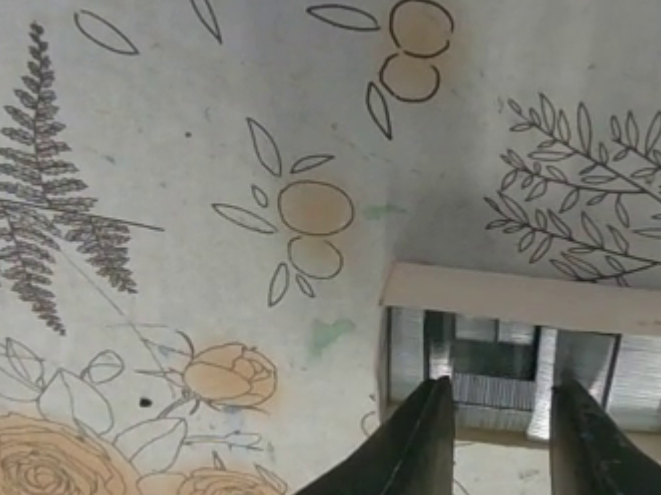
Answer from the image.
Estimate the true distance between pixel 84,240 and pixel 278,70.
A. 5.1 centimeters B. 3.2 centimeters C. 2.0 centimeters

A

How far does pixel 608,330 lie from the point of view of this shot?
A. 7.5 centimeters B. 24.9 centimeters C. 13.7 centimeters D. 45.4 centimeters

C

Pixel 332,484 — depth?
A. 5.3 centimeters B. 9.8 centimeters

B

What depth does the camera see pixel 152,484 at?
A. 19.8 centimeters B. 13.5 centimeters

A

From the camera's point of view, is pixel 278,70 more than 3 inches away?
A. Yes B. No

A

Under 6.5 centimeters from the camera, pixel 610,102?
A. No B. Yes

A

